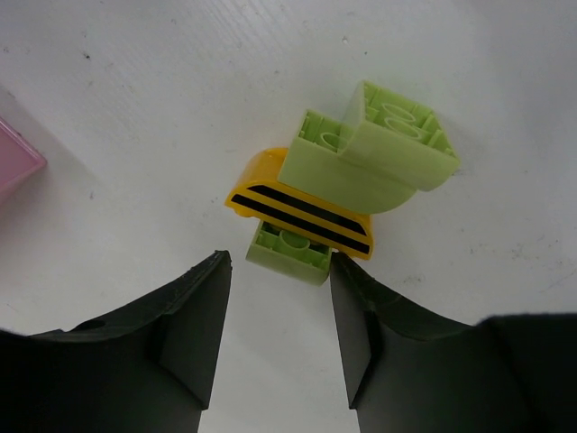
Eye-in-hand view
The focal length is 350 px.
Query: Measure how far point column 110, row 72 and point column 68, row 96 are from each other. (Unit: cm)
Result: 2.7
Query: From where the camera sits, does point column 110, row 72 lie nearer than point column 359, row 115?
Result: No
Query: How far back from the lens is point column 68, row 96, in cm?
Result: 15.9
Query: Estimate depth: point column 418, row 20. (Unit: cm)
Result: 12.2
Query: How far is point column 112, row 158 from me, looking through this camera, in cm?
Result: 17.4
